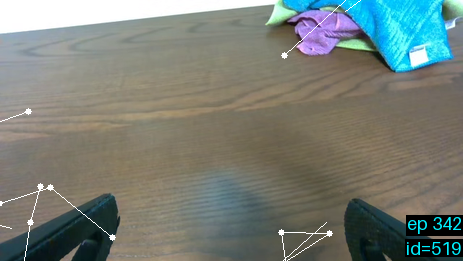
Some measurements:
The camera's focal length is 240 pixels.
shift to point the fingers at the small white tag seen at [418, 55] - 0.28 m to the right, then 0.03 m up
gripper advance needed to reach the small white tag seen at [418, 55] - 0.29 m
